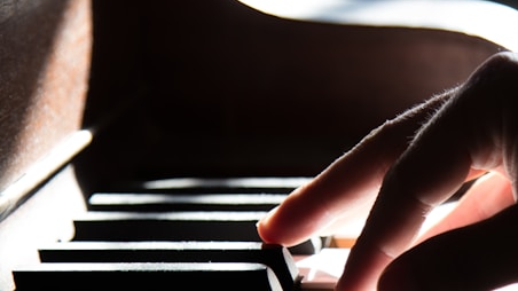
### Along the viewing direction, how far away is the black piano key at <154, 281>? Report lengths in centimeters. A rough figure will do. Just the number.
57

